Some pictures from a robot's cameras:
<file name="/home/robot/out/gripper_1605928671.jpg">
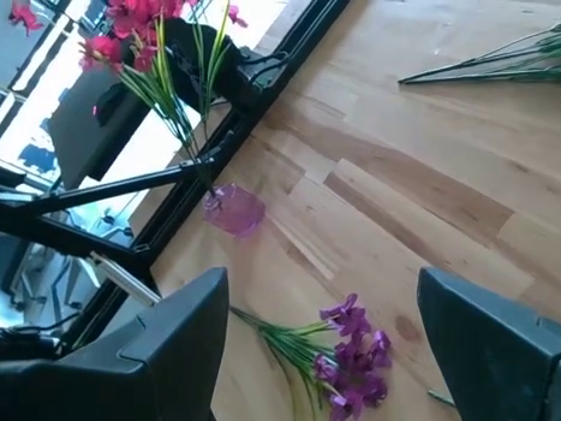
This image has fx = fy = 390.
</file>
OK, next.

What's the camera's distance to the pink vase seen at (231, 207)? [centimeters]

around 54.4 cm

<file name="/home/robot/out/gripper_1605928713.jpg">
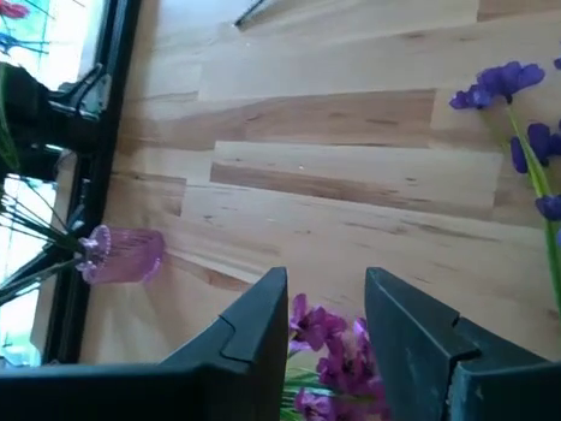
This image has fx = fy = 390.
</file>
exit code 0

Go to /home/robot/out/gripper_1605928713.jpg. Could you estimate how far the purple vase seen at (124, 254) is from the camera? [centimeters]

around 42.4 cm

